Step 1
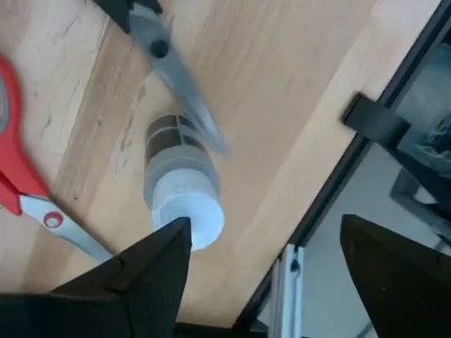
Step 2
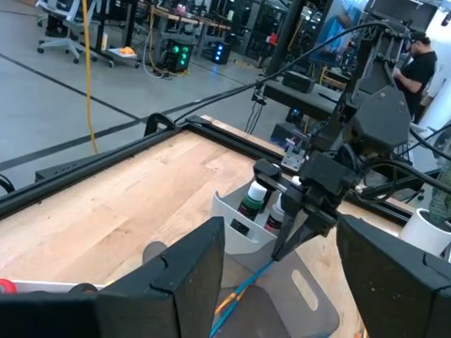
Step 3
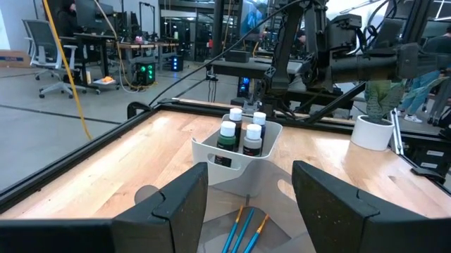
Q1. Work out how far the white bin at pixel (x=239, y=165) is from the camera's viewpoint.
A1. The camera sees the white bin at pixel (x=239, y=165) at a depth of 35.7 cm.

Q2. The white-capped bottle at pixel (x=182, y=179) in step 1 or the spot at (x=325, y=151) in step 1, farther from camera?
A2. Ranking the white-capped bottle at pixel (x=182, y=179) in step 1 and the spot at (x=325, y=151) in step 1 by depth, the farther comes out as the spot at (x=325, y=151) in step 1.

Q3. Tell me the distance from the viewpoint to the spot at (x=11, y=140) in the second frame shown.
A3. The distance from the camera to the spot at (x=11, y=140) in the second frame shown comes out to 200.5 cm.

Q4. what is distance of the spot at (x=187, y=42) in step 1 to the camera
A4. The spot at (x=187, y=42) in step 1 is at a depth of 17.6 cm.

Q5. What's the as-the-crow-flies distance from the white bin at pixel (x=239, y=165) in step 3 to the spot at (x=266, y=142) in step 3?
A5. The straight-line distance between the white bin at pixel (x=239, y=165) in step 3 and the spot at (x=266, y=142) in step 3 is 18.3 cm.

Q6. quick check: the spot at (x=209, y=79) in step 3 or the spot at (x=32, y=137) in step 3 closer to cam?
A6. Between the spot at (x=209, y=79) in step 3 and the spot at (x=32, y=137) in step 3, the lens is nearest to the spot at (x=209, y=79) in step 3.

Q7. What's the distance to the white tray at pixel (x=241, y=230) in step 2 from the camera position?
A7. The white tray at pixel (x=241, y=230) in step 2 sits 44.2 cm from the camera.

